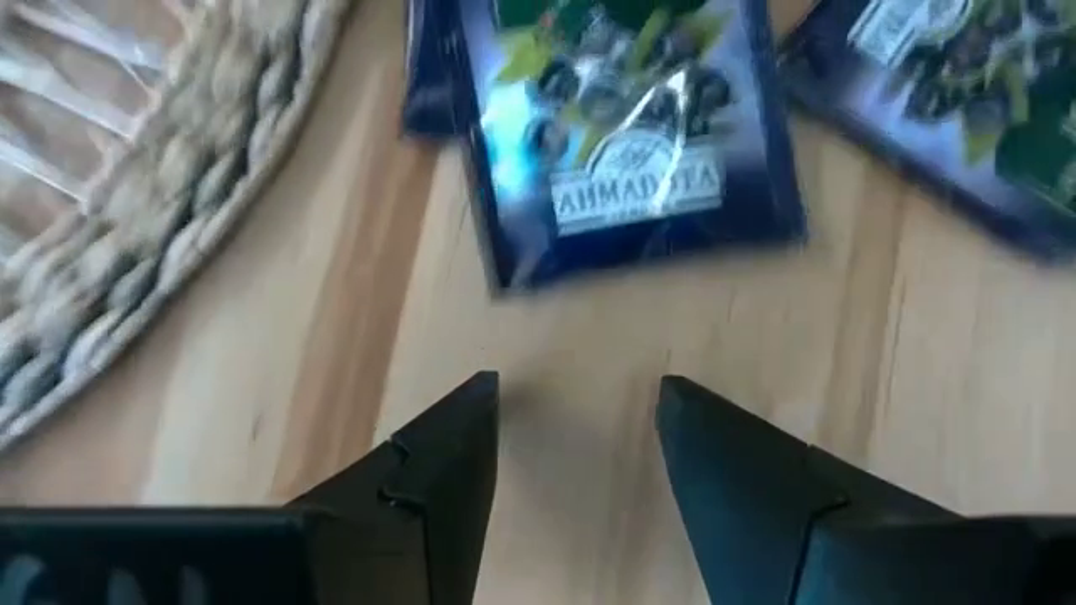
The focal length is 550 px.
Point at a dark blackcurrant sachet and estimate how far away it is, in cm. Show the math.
Position in the image: (632, 170)
Edge pixels: (470, 148), (777, 93)
Size in the image = sqrt((777 - 470)**2 + (148 - 93)**2) = 312 px
Real size ~ 6.3 cm
Distance = focal length * real size / size in the image = 550 * 6.3 / 312 = 11.1 cm
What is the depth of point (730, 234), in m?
0.11
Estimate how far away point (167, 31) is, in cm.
11.2
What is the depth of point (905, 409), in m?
0.11
